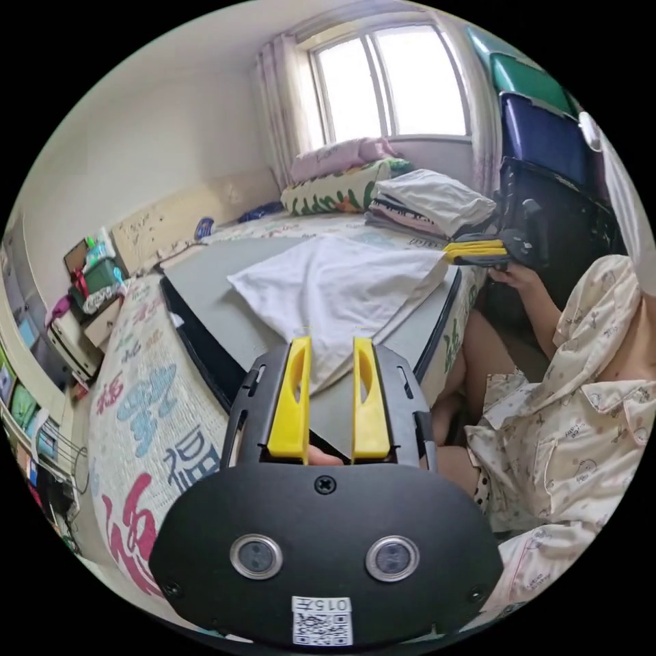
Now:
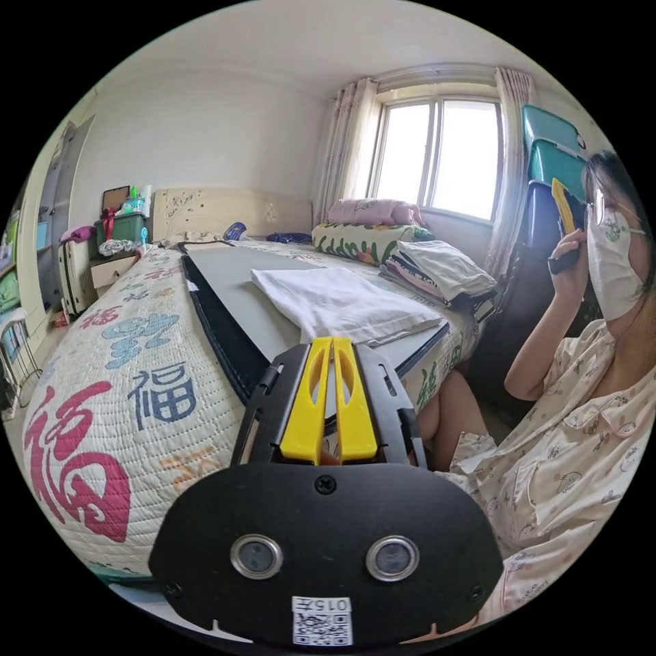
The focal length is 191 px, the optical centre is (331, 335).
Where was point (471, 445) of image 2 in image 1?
[500, 386]
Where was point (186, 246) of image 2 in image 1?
[162, 265]
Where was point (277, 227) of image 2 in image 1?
[244, 206]
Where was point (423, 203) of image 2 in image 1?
[388, 133]
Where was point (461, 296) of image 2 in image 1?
[463, 228]
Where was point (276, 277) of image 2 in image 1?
[254, 277]
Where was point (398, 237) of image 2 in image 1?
[374, 176]
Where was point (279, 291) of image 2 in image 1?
[261, 295]
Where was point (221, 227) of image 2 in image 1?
[189, 230]
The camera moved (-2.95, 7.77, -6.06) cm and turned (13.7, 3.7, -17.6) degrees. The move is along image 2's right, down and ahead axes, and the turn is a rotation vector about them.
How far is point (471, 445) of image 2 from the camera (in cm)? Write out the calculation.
Match in image 1: (500, 386)
Lens distortion: too large to triangulate
Estimated depth ≈ 53.7 cm
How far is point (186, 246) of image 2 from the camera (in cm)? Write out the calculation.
Match in image 1: (162, 265)
Lens distortion: too large to triangulate
Estimated depth ≈ 154.5 cm
